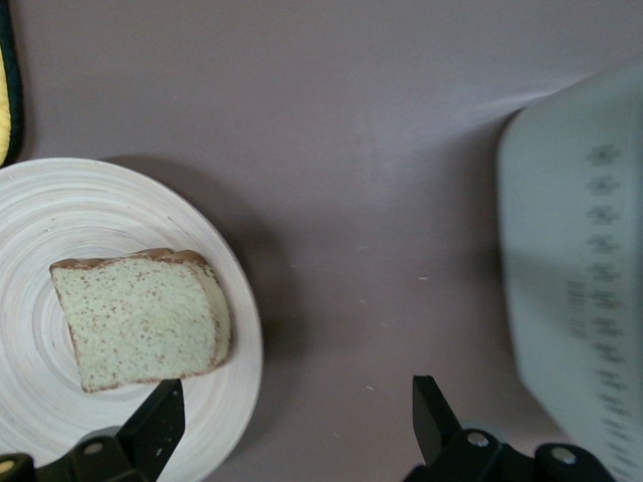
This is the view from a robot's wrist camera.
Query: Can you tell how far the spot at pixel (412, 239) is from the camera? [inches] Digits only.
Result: 13
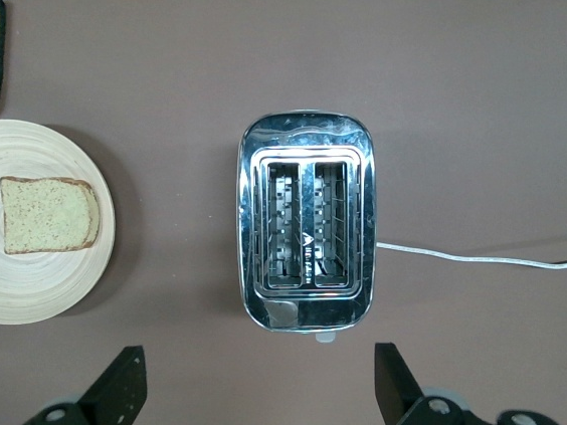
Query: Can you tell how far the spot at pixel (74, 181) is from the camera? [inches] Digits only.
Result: 22
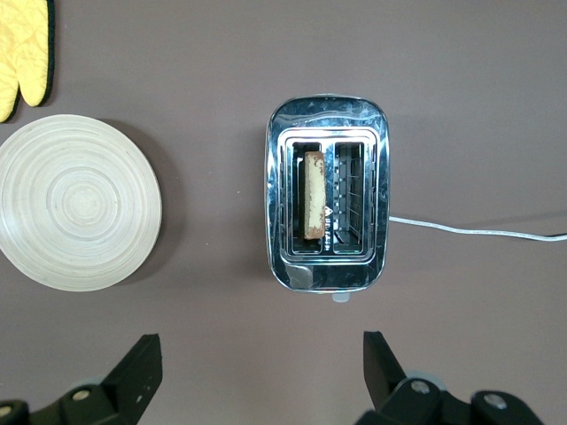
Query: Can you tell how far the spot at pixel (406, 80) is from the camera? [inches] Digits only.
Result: 23
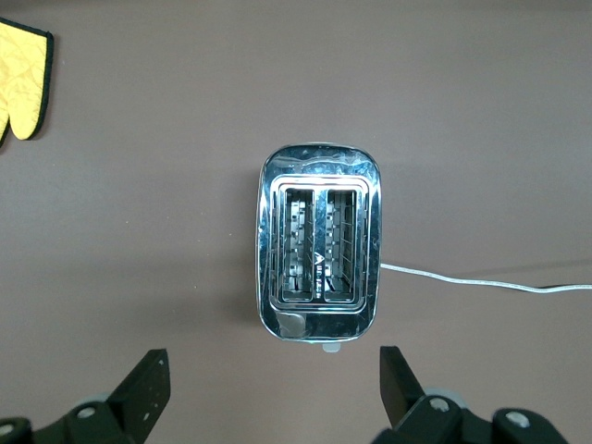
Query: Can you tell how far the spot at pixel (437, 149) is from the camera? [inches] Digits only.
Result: 24
